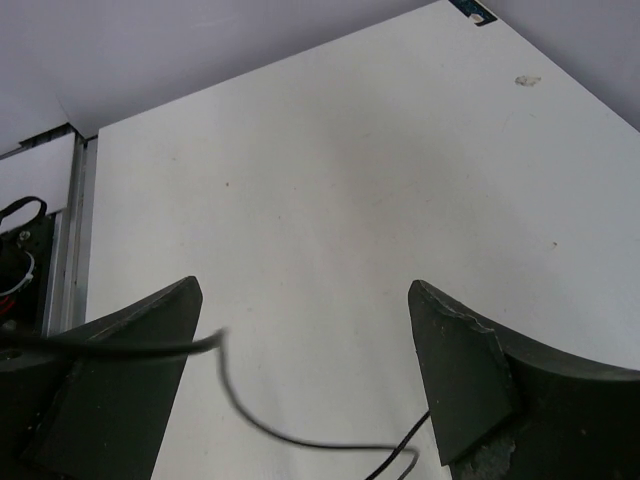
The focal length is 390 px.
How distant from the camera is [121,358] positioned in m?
0.091

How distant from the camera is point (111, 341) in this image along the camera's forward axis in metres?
0.088

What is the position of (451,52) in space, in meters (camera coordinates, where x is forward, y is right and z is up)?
(0.602, 0.203, 0.300)

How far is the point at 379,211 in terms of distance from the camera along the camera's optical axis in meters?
0.470

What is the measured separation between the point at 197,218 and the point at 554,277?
426 mm

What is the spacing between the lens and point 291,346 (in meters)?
0.403

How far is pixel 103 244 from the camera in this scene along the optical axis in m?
0.537

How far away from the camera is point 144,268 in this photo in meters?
0.499

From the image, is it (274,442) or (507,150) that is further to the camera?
(507,150)

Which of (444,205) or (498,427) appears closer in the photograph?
(498,427)

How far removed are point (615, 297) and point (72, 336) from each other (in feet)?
1.411

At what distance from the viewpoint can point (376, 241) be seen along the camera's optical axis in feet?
1.470

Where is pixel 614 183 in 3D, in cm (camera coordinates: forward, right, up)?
(42.3, 32.2, 6.8)

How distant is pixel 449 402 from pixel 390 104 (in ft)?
1.727

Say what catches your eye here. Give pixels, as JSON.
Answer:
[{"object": "cord", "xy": [301, 442]}]

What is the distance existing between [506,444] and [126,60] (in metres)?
0.762

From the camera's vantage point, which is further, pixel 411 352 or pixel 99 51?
pixel 99 51

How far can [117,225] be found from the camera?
55.1 cm
